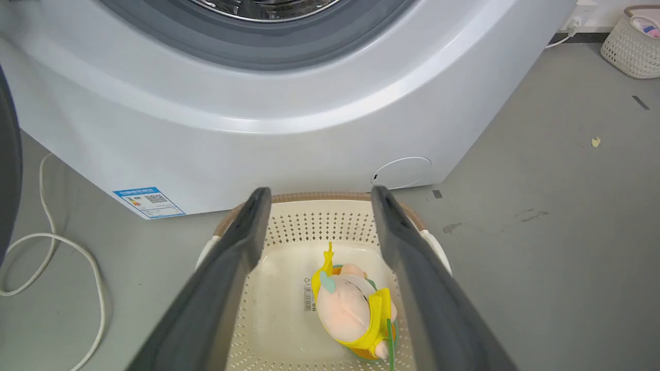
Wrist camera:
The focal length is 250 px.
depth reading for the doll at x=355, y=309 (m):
0.29
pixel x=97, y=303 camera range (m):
0.44
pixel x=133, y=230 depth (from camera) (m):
0.51
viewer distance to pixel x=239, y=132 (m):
0.32
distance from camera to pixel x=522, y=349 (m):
0.40
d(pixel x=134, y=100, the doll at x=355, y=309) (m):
0.34
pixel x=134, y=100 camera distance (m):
0.27
